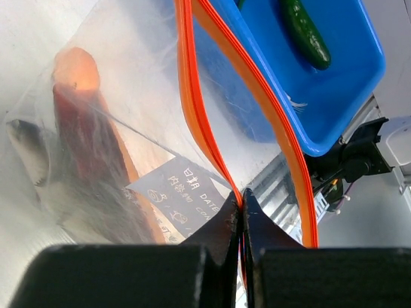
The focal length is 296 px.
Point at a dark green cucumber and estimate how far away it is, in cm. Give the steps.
Location: (303, 26)
Edges: (288, 34), (311, 21)
Apparent size = √((311 - 288)² + (34 - 21)²) = 26 px
Physical size ≈ 5.1 cm
Depth = focal length · physical size / apparent size = 296 · 5.1 / 26 = 58.1 cm
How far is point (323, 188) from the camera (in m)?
0.57
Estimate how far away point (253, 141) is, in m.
0.48
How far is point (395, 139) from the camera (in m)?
0.42
